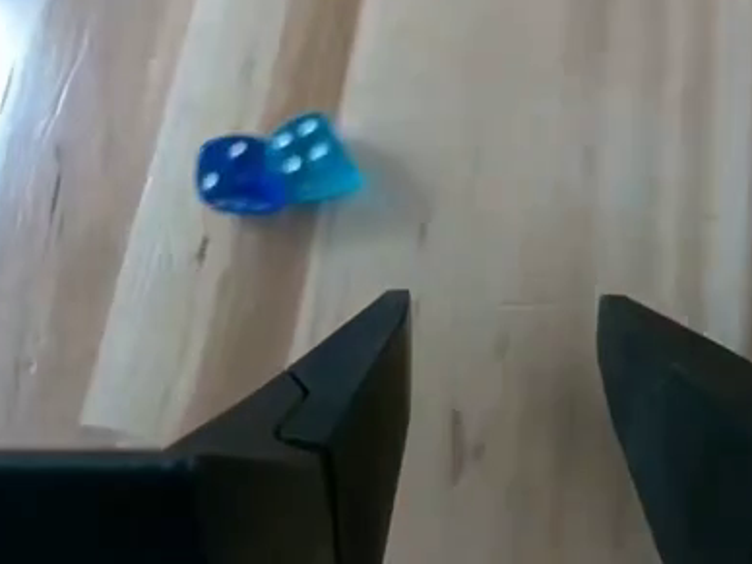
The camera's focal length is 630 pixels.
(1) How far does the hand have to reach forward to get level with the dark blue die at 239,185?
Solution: approximately 26 millimeters
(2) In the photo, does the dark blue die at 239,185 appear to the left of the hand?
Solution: yes
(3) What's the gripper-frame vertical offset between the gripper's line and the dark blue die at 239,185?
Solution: up by 18 millimeters
